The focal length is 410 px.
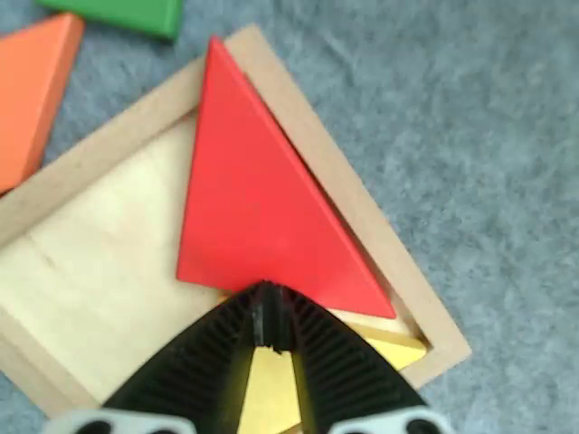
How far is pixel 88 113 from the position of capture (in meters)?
0.115

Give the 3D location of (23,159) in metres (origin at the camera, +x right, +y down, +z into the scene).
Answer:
(-0.074, -0.016, 0.110)

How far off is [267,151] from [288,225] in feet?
0.071

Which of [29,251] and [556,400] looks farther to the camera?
[556,400]

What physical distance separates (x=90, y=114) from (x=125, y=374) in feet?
0.262

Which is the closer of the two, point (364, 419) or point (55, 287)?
point (364, 419)

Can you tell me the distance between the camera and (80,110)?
0.377 feet

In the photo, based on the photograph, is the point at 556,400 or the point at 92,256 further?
the point at 556,400

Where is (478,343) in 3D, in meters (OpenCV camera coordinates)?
(0.059, 0.042, 0.136)

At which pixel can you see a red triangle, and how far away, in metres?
[257,207], 0.114 metres

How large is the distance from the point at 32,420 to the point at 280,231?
0.105m

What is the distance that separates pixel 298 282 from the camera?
0.122 meters

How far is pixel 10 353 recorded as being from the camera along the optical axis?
0.406ft

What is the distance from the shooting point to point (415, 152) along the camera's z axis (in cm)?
12.0

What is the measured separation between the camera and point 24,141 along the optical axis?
10.9 cm

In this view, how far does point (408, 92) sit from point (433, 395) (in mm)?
101

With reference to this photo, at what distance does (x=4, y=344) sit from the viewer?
0.123 metres

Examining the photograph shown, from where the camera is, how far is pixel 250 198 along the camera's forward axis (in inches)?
4.47
